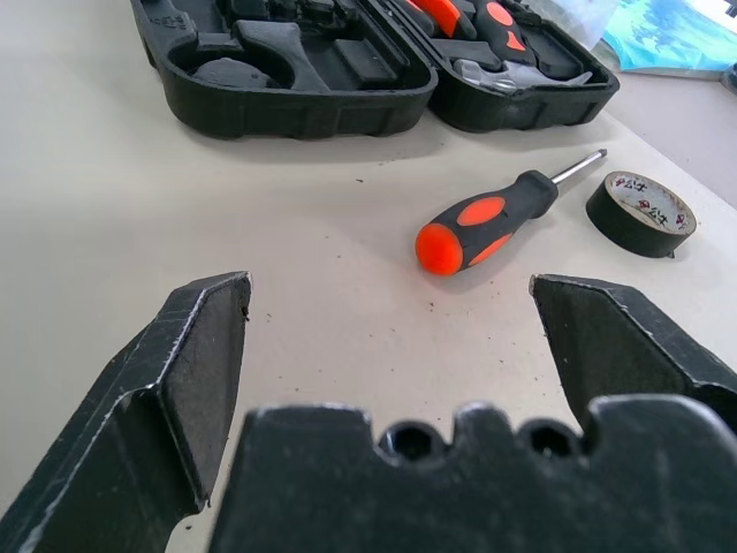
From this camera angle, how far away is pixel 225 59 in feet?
0.742

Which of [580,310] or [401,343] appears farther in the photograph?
[401,343]

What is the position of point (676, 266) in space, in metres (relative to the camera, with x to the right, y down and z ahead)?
(0.165, -0.003, 0.238)

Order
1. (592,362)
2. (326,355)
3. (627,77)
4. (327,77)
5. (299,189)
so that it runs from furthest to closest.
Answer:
(627,77), (327,77), (299,189), (326,355), (592,362)

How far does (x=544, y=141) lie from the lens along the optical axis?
11.51 inches

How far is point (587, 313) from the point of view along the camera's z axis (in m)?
0.081

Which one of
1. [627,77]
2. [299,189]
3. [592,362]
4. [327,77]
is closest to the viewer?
[592,362]

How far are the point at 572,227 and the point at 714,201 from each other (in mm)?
132

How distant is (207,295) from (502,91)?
0.252 meters

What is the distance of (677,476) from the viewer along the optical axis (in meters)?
0.042

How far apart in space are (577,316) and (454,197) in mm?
151

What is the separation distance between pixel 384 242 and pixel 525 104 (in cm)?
14.6

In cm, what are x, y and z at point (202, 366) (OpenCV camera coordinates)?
(-2.5, 1.4, 7.0)

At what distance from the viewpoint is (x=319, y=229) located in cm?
19.3

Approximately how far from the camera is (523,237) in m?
0.223

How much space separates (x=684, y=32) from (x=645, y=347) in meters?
0.603

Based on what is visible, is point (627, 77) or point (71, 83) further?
point (627, 77)

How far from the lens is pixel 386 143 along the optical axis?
0.809 feet

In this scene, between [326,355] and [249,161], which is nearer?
[326,355]

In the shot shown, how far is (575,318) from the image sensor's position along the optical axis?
8.6 centimetres

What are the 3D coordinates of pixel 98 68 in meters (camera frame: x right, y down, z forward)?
(-0.133, -0.103, 0.227)

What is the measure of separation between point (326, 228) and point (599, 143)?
0.732 feet

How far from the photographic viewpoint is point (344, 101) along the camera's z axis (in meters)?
0.214
